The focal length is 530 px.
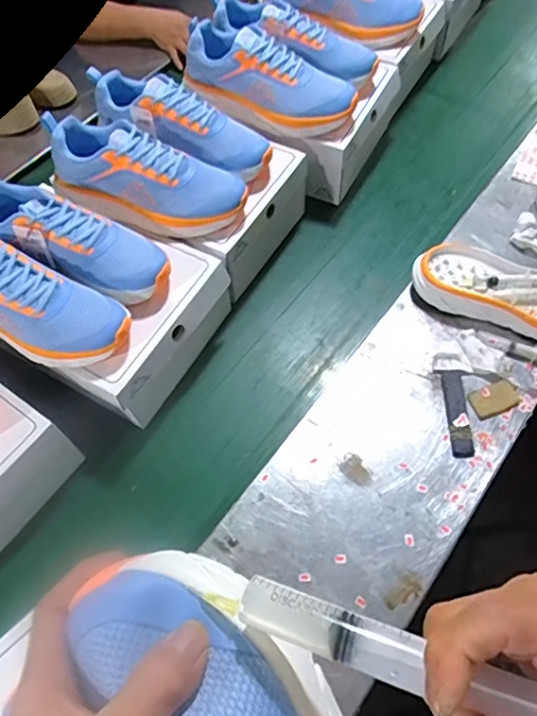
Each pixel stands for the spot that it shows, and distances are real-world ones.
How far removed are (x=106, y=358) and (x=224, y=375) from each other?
198 mm

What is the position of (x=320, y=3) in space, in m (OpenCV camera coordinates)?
(0.095, -0.658, 0.983)

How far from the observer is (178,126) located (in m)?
0.768

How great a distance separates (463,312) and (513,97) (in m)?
0.699

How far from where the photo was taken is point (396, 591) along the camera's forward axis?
2.007ft

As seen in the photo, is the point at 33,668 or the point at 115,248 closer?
the point at 33,668

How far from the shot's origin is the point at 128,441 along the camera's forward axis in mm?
737

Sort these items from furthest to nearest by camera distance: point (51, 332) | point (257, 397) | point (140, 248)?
1. point (257, 397)
2. point (140, 248)
3. point (51, 332)

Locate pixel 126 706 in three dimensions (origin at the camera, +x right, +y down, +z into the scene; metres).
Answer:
(-0.057, 0.141, 0.214)

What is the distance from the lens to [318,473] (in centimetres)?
68.3

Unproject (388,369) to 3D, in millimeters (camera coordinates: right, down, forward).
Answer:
(171, 17, 758)

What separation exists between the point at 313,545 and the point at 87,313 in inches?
15.28

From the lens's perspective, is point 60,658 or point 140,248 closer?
point 60,658

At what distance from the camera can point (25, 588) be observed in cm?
66.0

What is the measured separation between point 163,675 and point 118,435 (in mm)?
547

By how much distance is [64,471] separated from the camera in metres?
0.675

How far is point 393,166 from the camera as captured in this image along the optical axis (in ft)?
3.358

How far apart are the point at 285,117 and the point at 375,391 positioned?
46.6cm

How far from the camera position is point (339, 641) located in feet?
0.730

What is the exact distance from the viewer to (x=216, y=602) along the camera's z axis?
24.7cm

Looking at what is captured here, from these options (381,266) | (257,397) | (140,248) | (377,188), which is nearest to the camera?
(140,248)

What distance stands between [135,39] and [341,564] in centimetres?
121.6

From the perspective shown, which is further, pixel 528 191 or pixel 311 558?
pixel 528 191
